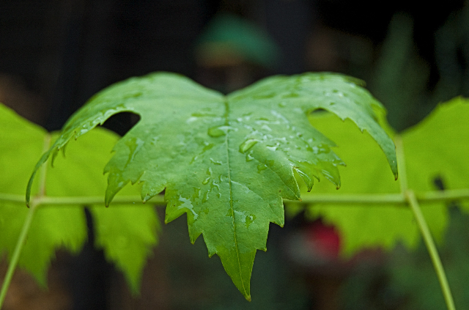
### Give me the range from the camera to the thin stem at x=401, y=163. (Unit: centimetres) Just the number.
24.3

